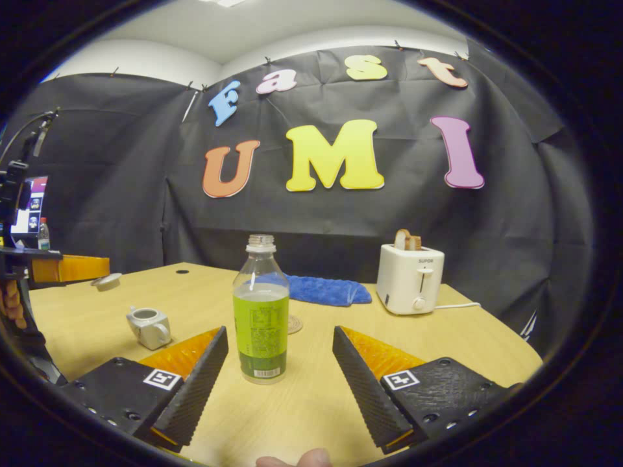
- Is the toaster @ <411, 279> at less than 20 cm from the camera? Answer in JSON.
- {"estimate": false}
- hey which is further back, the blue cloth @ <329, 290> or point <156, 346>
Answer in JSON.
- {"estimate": "blue cloth @ <329, 290>"}
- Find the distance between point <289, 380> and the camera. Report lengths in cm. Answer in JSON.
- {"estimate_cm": 21.1}
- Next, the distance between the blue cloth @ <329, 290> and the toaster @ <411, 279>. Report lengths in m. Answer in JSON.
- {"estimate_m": 0.241}
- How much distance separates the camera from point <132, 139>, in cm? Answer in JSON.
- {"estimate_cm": 74.3}
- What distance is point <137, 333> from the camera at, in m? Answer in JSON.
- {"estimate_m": 0.194}
